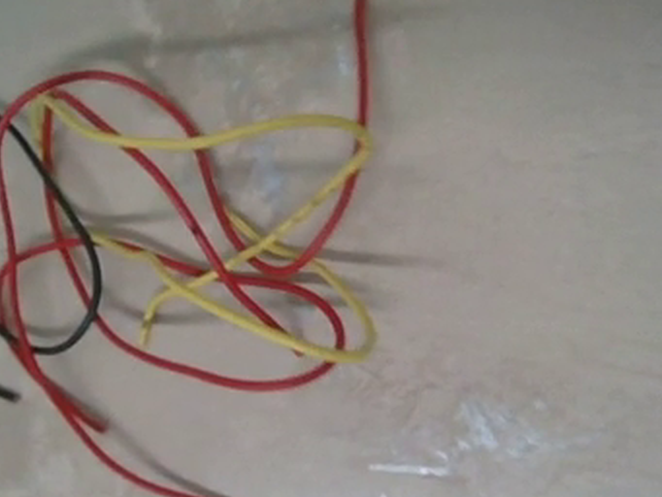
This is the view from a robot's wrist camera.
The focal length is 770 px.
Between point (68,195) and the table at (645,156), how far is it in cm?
19.8 cm

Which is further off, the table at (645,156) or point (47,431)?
point (47,431)

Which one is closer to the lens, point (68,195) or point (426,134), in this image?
point (426,134)

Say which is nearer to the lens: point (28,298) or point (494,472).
point (494,472)

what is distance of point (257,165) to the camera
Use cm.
25.9 cm

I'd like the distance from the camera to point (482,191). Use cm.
23.4 cm

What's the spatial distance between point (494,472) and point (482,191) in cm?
8.6 cm

